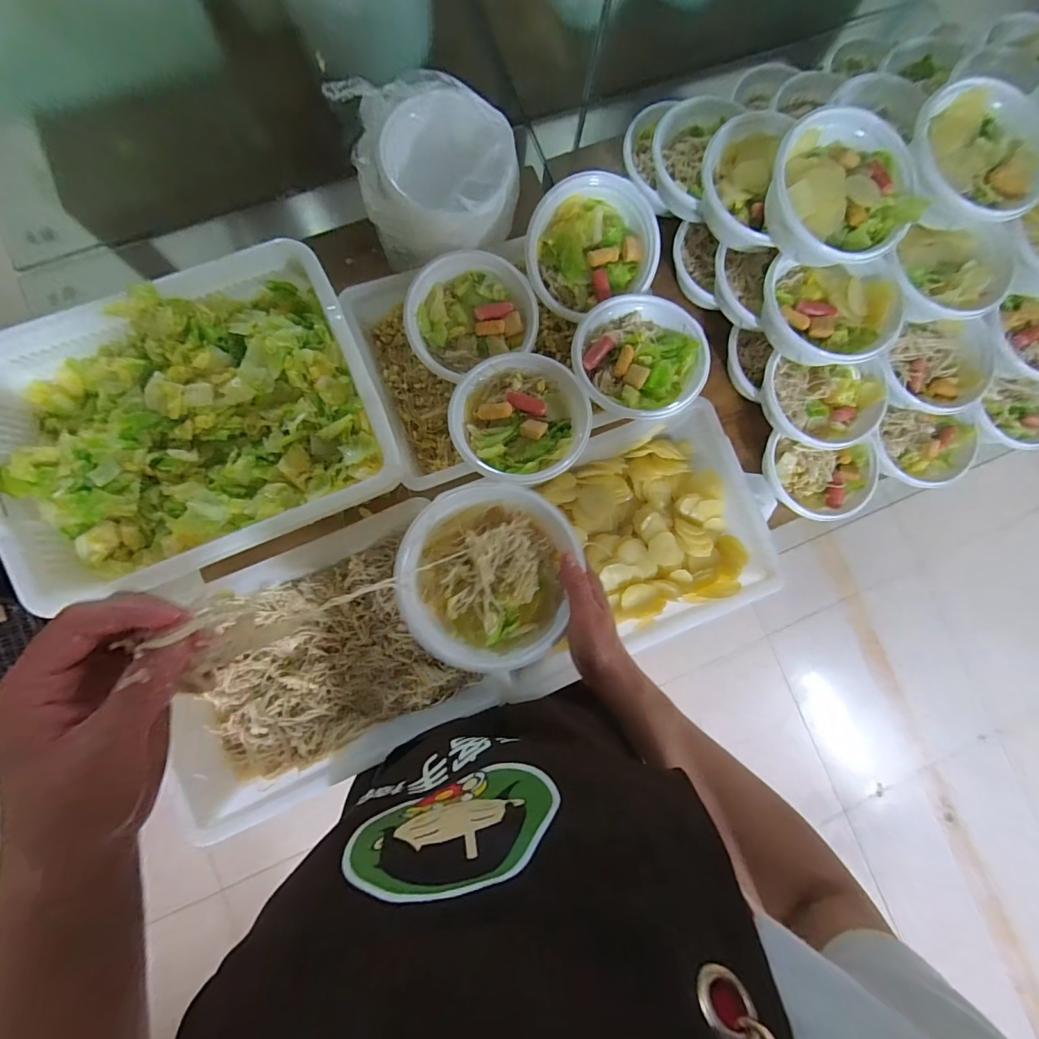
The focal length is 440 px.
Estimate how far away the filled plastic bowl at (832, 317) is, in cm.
55.5
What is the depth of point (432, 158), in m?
0.508
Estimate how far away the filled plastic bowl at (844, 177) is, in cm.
50.1
